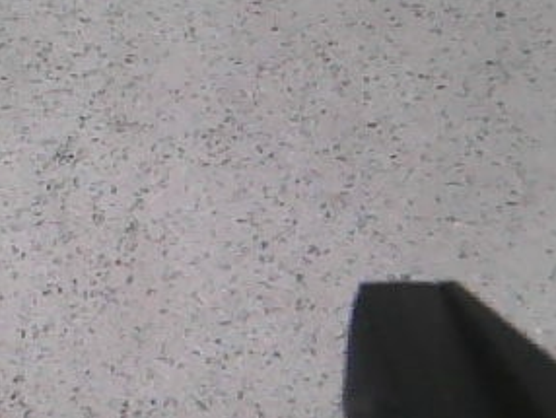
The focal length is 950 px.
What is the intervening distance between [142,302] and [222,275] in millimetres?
26

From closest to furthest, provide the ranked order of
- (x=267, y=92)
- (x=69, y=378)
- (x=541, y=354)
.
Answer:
1. (x=541, y=354)
2. (x=69, y=378)
3. (x=267, y=92)

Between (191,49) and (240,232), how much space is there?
77 millimetres

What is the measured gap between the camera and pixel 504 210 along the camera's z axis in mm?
323

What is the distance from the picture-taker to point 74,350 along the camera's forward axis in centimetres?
28.2

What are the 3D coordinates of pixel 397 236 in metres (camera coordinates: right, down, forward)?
(0.037, 0.008, 0.314)

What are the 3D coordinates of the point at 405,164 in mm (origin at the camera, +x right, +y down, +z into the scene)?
(42, -15, 329)

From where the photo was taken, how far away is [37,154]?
0.31 m

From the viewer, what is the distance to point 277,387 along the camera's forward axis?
0.931 ft

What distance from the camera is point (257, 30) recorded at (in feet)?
1.16

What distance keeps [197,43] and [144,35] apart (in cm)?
2.0

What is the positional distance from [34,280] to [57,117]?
0.06m

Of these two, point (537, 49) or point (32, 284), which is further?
point (537, 49)

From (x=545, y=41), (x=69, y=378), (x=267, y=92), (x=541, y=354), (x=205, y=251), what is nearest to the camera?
(x=541, y=354)

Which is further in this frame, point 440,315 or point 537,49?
point 537,49

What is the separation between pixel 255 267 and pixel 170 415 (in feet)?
0.17

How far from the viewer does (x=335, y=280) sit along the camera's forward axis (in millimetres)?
303

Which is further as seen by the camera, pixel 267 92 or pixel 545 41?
pixel 545 41

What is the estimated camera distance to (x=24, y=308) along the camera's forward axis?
28.6cm

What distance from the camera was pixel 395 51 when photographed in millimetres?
353

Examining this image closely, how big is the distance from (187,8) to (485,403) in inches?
11.19

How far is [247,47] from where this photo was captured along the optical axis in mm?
347

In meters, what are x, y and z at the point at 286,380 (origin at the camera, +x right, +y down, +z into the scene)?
(0.002, 0.049, 0.286)
